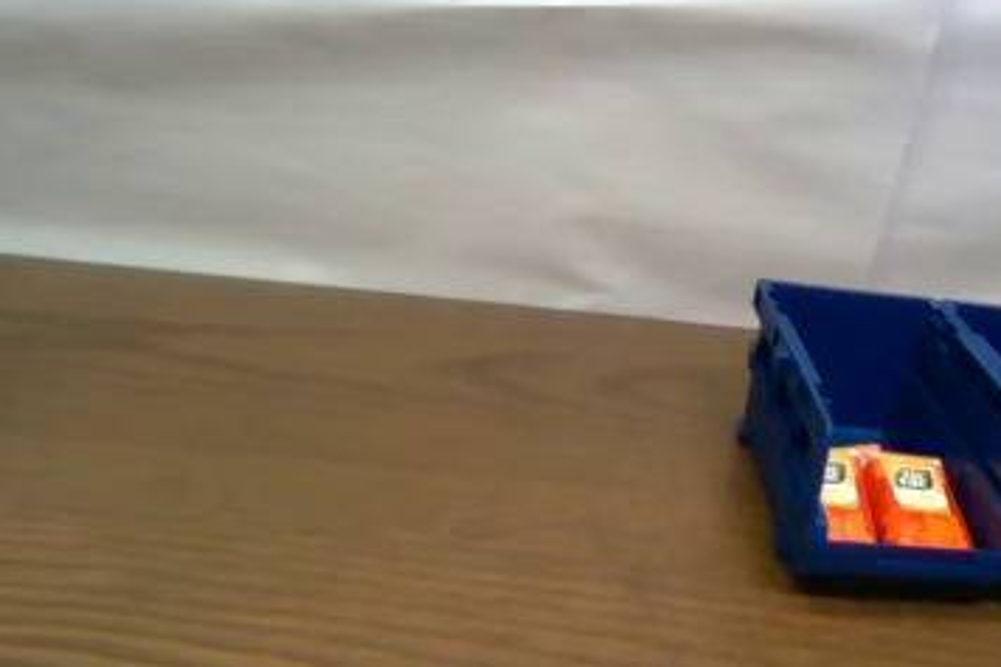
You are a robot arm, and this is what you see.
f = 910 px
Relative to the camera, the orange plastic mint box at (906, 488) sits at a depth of 408 mm.
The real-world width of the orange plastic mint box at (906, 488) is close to 39 mm.
